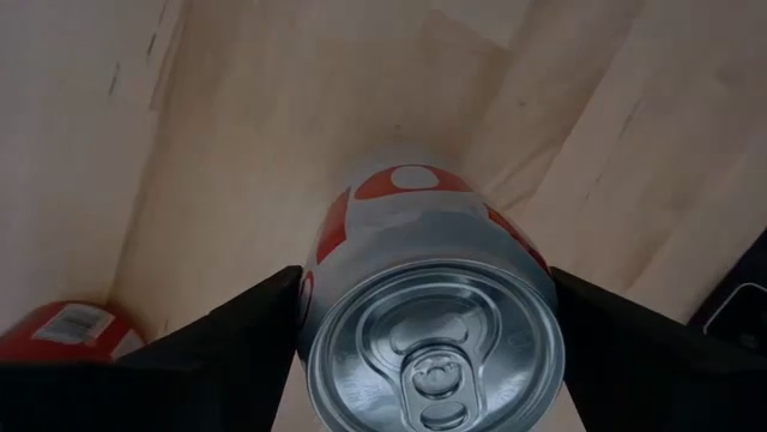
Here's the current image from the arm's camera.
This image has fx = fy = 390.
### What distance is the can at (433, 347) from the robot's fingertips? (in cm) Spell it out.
Three centimetres

